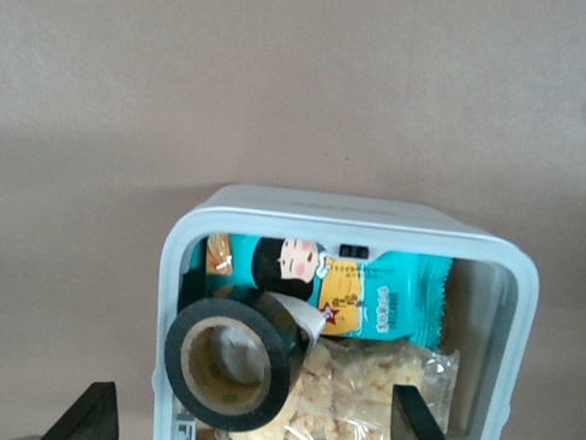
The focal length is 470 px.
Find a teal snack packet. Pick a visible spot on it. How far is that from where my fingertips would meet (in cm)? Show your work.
Where the fingertips would meet: pixel (254, 414), depth ≈ 16.4 cm
Teal snack packet: pixel (388, 298), depth ≈ 19.1 cm
Ahead = object depth - fingertip depth = 19.1 - 16.4 = 2.7 cm
Right of the fingertips ≈ 5.3 cm
Down from the fingertips ≈ -3.8 cm
Total distance = sqrt(ahead^2 + right^2 + down^2) = sqrt(2.7^2 + 5.3^2 + (-3.8)^2) = 7.1 cm
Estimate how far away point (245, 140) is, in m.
0.285
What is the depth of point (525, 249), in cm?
29.8
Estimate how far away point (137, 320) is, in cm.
31.4
